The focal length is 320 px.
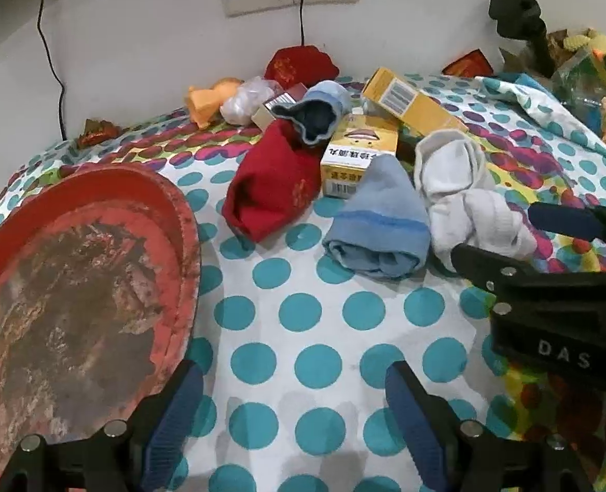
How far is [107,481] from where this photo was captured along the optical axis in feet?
0.152

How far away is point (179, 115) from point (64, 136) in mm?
205

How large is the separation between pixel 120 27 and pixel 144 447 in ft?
1.477

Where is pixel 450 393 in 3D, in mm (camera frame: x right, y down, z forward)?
(75, 72, 135)

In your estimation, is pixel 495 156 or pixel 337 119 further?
pixel 495 156

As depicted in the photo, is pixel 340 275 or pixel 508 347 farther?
pixel 340 275

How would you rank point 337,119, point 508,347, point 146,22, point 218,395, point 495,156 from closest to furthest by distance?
point 508,347 → point 218,395 → point 337,119 → point 495,156 → point 146,22

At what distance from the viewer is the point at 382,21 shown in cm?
34.4

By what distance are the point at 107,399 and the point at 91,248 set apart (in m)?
0.143

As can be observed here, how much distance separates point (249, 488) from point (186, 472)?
1.35 inches

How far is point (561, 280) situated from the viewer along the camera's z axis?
0.089 metres

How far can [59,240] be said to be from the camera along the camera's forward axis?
0.818ft

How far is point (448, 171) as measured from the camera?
0.174 meters

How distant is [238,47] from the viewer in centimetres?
35.2

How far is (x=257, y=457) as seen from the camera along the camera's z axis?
0.126 metres

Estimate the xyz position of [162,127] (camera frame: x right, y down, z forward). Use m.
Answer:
(-0.181, -0.158, 0.366)

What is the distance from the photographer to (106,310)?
19.0 cm
